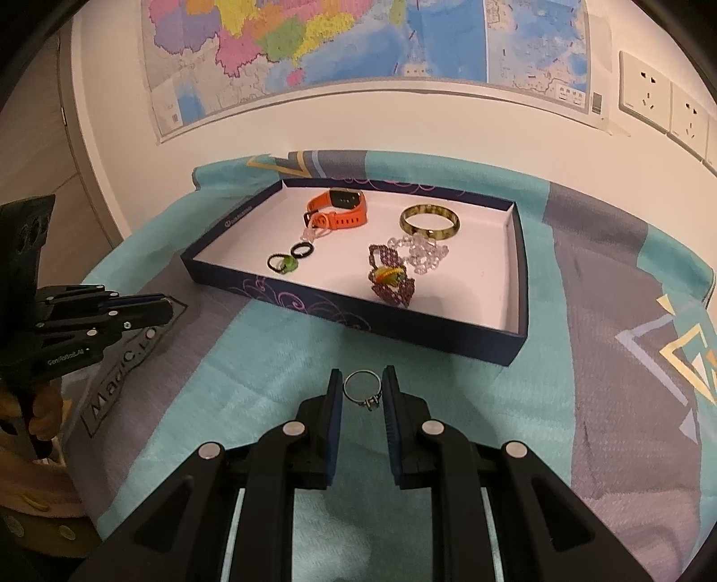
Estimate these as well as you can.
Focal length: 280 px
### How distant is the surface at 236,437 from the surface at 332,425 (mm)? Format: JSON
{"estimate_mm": 93}

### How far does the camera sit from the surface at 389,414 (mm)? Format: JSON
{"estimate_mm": 91}

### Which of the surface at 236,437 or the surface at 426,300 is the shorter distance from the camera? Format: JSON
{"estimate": "surface at 236,437"}

